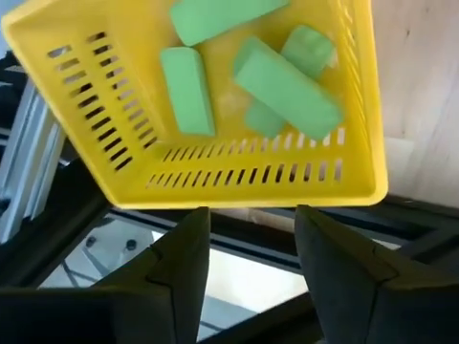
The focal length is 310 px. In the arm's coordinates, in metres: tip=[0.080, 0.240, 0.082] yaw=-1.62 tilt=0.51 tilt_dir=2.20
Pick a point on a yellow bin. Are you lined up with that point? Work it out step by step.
Yellow bin: at (211, 182)
Going straight down, the gripper lands at: (304, 126)
Offset right in the image ≈ -0.041 m
Offset up in the image ≈ -0.031 m
Image right, in the arm's axes = (cos(yaw), sin(yaw)) = (cos(-1.62), sin(-1.62)) = (-0.049, -0.999)
Image up, in the arm's axes = (-sin(yaw), cos(yaw)) = (0.999, -0.049)
Move = offset right × image right + offset up × image up = -0.041 × (-0.049, -0.999) + (-0.031) × (0.999, -0.049) = (-0.029, 0.042) m
Goal = tip + move = (0.080, 0.240) + (-0.029, 0.042) = (0.051, 0.282) m
Length of the move = √((-0.029)² + 0.042²) = 0.051 m
Lined up (within 0.02 m)? 0.051 ≥ 0.02, so no
